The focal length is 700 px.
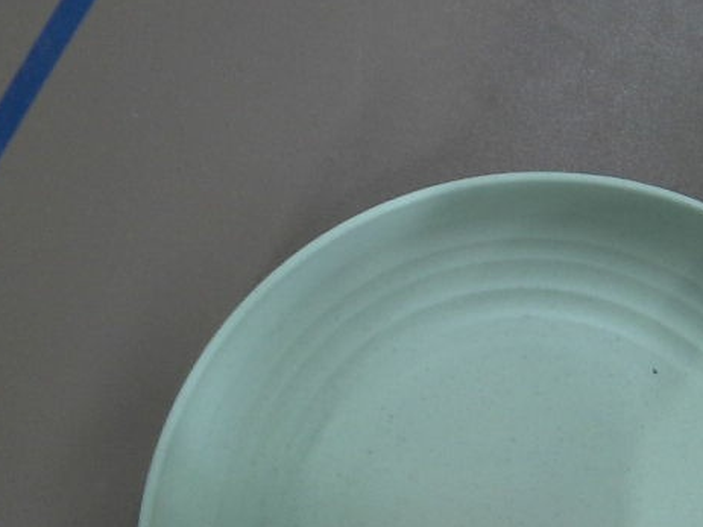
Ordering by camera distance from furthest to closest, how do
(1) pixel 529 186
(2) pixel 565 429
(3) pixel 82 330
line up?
(3) pixel 82 330
(2) pixel 565 429
(1) pixel 529 186

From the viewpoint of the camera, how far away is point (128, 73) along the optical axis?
0.248 m

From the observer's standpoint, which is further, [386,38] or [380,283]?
[386,38]

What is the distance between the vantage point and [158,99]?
0.810 ft

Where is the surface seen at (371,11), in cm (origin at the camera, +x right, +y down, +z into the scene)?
(0.7, -8.6, 24.3)

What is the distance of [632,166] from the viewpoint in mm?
231

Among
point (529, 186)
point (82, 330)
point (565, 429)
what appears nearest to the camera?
point (529, 186)

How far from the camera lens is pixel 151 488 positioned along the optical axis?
20.9 cm

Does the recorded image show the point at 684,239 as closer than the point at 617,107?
Yes

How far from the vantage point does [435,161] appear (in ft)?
0.778

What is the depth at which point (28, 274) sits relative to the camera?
0.246 metres

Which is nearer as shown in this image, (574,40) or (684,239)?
(684,239)

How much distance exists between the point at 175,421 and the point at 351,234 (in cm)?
7.7

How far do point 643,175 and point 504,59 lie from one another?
0.060 m

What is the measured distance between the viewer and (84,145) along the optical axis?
9.76 inches

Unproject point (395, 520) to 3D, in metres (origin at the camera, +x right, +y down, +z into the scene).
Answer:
(0.014, 0.083, 0.223)

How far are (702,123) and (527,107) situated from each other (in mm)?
58

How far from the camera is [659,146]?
0.759 feet

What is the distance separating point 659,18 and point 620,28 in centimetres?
1.3

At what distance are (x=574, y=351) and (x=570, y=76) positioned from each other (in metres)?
0.092

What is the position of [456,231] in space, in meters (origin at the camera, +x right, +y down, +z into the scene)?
(0.032, -0.010, 0.211)

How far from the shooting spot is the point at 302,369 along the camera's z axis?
0.220 m

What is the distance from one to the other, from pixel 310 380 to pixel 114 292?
7.6cm
